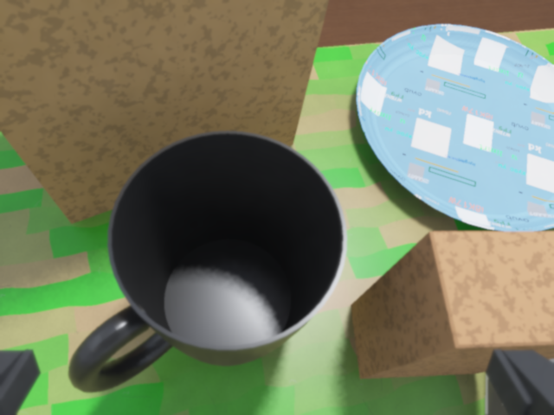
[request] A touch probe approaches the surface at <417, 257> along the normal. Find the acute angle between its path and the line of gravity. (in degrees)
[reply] 90
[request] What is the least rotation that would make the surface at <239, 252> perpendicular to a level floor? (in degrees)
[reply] 90
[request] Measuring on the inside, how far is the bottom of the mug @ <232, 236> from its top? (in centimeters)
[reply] 8.7
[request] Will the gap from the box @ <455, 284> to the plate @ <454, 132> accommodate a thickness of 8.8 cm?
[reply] no
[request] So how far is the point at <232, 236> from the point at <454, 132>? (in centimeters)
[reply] 16.2
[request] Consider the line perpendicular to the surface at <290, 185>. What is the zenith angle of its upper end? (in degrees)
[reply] 88
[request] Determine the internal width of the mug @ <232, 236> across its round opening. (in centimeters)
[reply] 7.4
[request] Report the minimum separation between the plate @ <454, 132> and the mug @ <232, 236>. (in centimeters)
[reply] 7.9
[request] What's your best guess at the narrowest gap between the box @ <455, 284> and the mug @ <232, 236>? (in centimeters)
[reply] 2.5
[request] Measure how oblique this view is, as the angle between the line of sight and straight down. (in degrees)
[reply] 27
